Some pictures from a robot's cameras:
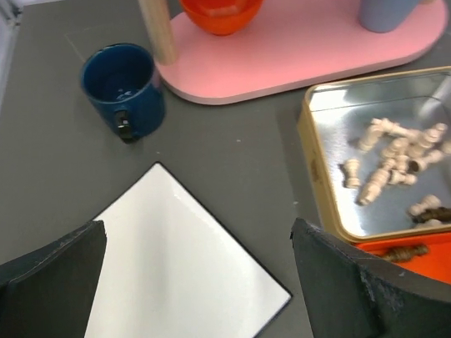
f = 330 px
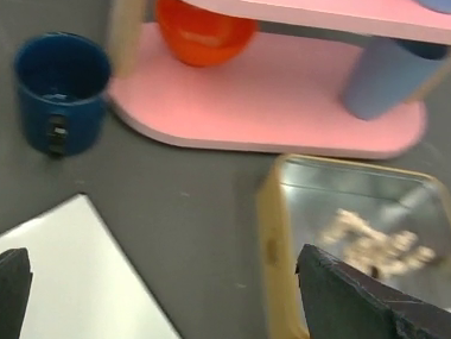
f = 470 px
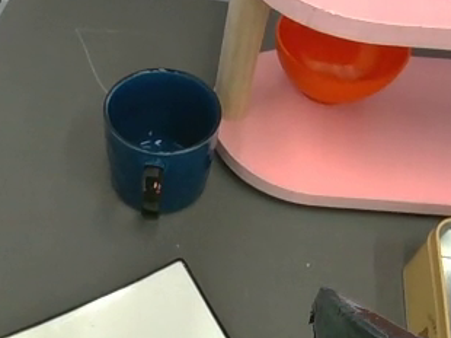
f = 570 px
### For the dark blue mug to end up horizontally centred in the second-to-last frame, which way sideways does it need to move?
Right

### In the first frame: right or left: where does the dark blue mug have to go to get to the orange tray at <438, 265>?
Right

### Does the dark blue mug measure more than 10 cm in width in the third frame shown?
No

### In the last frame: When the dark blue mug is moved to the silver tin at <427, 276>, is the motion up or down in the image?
Down

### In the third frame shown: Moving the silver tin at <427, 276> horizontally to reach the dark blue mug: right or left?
Left

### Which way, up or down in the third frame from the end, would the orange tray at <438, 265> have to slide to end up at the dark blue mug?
Up

